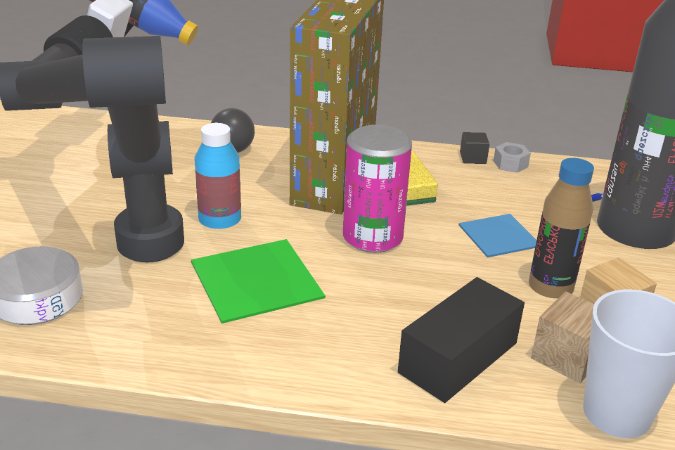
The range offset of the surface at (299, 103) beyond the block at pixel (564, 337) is 16.6 centimetres.
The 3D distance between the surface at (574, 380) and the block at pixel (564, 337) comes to 4.3 centimetres.
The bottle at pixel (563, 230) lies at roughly 78.5 centimetres from the camera.
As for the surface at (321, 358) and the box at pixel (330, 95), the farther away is the box at pixel (330, 95).
